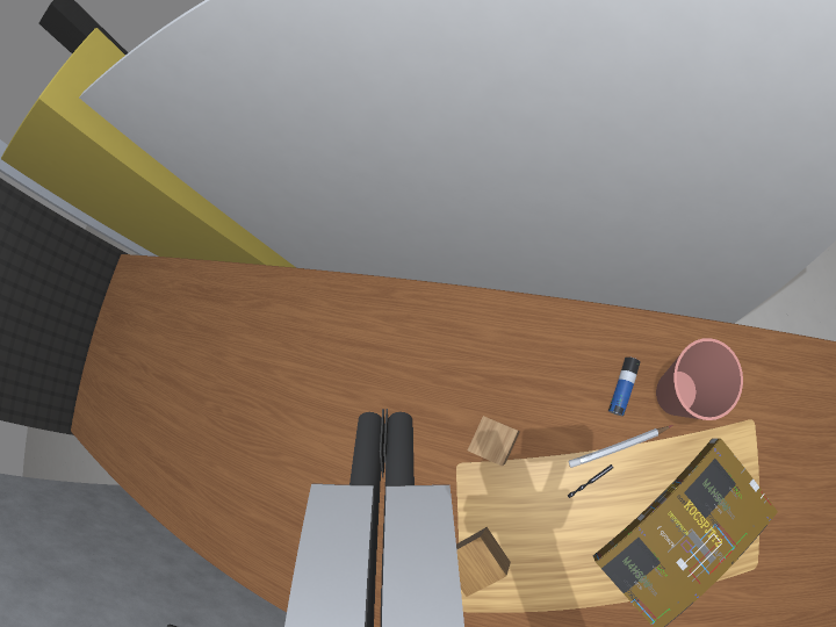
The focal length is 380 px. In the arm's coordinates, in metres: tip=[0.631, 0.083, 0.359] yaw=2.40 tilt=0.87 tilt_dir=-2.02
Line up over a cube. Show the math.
Cube: at (494, 441)
Going straight down, the gripper lands at: (486, 434)
Error right in the image ≈ 0.009 m
Error up in the image ≈ -0.008 m
Image right, in the arm's axes = (cos(yaw), sin(yaw)) = (cos(2.40), sin(2.40)) = (-0.737, 0.675)
Image up, in the arm's axes = (-sin(yaw), cos(yaw)) = (-0.675, -0.737)
Move = error right · image right + error up · image up = 0.009 · (-0.737, 0.675) + (-0.008) · (-0.675, -0.737) = (-0.001, 0.012) m
Target = tip + move = (0.631, 0.083) + (-0.001, 0.012) = (0.630, 0.095) m
Distance to move = √((-0.001)² + 0.012²) = 0.012 m
Lined up before the move (within 0.02 m)? 0.012 < 0.02, so yes
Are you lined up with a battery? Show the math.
Battery: at (624, 386)
Going straight down, the gripper lands at: (486, 434)
Error right in the image ≈ 0.169 m
Error up in the image ≈ 0.042 m
Image right, in the arm's axes = (cos(yaw), sin(yaw)) = (cos(2.40), sin(2.40)) = (-0.737, 0.675)
Image up, in the arm's axes = (-sin(yaw), cos(yaw)) = (-0.675, -0.737)
Move = error right · image right + error up · image up = 0.169 · (-0.737, 0.675) + 0.042 · (-0.675, -0.737) = (-0.153, 0.083) m
Target = tip + move = (0.631, 0.083) + (-0.153, 0.083) = (0.478, 0.166) m
Distance to move = √((-0.153)² + 0.083²) = 0.174 m
Lined up (within 0.02 m)? 0.174 ≥ 0.02, so no
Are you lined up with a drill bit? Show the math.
Drill bit: at (592, 480)
Going straight down, the gripper lands at: (486, 434)
Error right in the image ≈ 0.123 m
Error up in the image ≈ -0.066 m
Image right, in the arm's axes = (cos(yaw), sin(yaw)) = (cos(2.40), sin(2.40)) = (-0.737, 0.675)
Image up, in the arm's axes = (-sin(yaw), cos(yaw)) = (-0.675, -0.737)
Move = error right · image right + error up · image up = 0.123 · (-0.737, 0.675) + (-0.066) · (-0.675, -0.737) = (-0.046, 0.132) m
Target = tip + move = (0.631, 0.083) + (-0.046, 0.132) = (0.585, 0.215) m
Distance to move = √((-0.046)² + 0.132²) = 0.140 m
Lined up (within 0.02 m)? 0.140 ≥ 0.02, so no
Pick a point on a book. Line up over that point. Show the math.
Book: at (687, 535)
Going straight down, the gripper lands at: (486, 434)
Error right in the image ≈ 0.238 m
Error up in the image ≈ -0.151 m
Image right, in the arm's axes = (cos(yaw), sin(yaw)) = (cos(2.40), sin(2.40)) = (-0.737, 0.675)
Image up, in the arm's axes = (-sin(yaw), cos(yaw)) = (-0.675, -0.737)
Move = error right · image right + error up · image up = 0.238 · (-0.737, 0.675) + (-0.151) · (-0.675, -0.737) = (-0.073, 0.272) m
Target = tip + move = (0.631, 0.083) + (-0.073, 0.272) = (0.558, 0.355) m
Distance to move = √((-0.073)² + 0.272²) = 0.282 m
Lined up before the move (within 0.02 m)? 0.282 ≥ 0.02, so no
